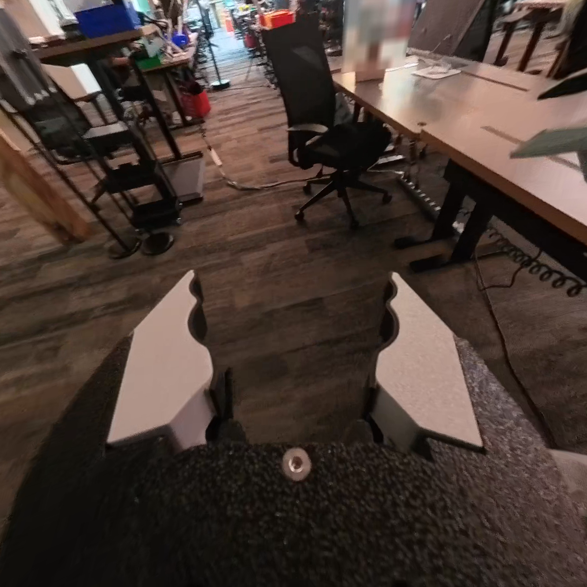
The picture puts the spot at (x=83, y=285) at a depth of 5.7 feet.
The 3D distance between the spot at (x=83, y=285) and the spot at (x=518, y=74) comes to 9.3 feet.
The z-distance from the camera to the spot at (x=522, y=274) is 4.3 feet.
The spot at (x=237, y=151) lies at roughly 9.3 feet from the camera.
From the lens, the spot at (x=583, y=345) is about 3.4 feet away.
